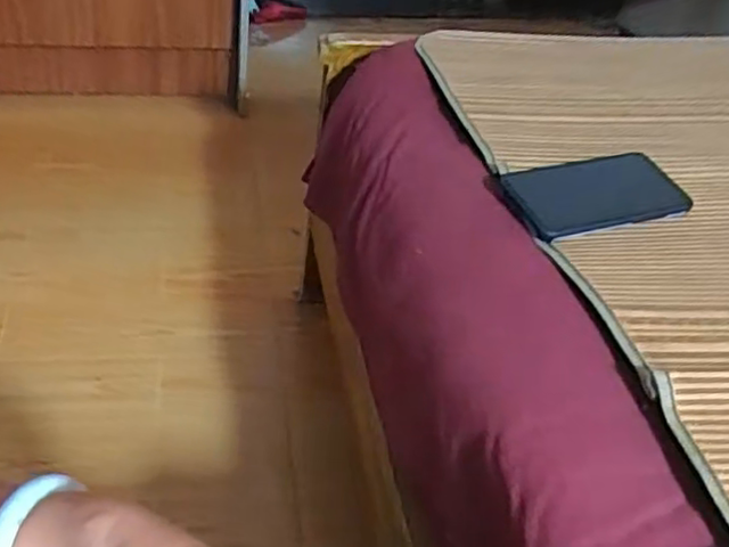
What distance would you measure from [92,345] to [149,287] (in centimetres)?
14.7

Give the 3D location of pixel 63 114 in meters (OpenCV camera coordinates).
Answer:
(-0.663, -0.351, 1.503)

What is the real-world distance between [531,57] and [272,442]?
0.573 metres

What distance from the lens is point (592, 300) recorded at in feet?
1.750

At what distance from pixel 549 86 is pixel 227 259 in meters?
0.611

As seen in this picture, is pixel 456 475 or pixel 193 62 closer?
pixel 456 475

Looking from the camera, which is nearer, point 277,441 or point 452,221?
point 452,221

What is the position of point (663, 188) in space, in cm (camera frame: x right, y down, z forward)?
(24.6, -7.1, 64.0)

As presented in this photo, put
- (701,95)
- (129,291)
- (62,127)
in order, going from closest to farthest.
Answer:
(701,95), (129,291), (62,127)

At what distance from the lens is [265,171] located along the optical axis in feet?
4.426

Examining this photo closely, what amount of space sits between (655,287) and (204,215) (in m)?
0.893

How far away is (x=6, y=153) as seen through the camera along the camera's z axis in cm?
139.1

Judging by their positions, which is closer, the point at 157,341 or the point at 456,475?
the point at 456,475

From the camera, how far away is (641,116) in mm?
758

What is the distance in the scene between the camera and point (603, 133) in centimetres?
73.2

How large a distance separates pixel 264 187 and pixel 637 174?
2.590ft

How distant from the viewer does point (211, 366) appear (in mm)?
1022

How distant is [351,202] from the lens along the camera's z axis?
29.52 inches

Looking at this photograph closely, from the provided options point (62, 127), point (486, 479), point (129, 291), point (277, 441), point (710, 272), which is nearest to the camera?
point (486, 479)

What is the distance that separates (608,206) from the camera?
0.622 metres

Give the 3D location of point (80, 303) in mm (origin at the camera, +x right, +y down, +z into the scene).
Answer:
(-457, 48, 1095)

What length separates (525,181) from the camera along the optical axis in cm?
62.5

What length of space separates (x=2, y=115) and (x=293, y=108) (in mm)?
627
